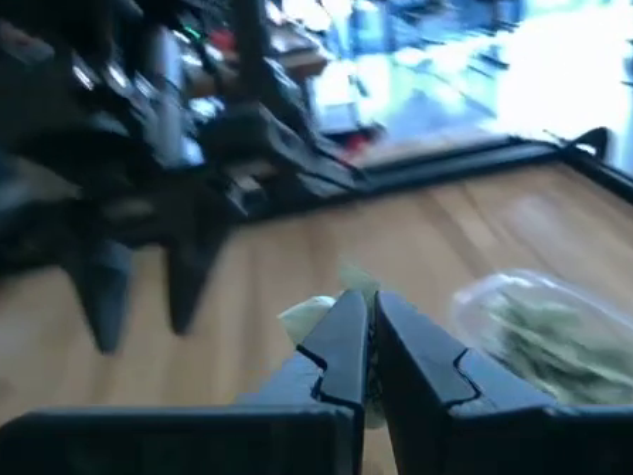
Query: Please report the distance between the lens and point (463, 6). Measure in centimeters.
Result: 385.1
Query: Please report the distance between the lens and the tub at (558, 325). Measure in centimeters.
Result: 29.7
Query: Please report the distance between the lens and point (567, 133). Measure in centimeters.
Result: 59.5
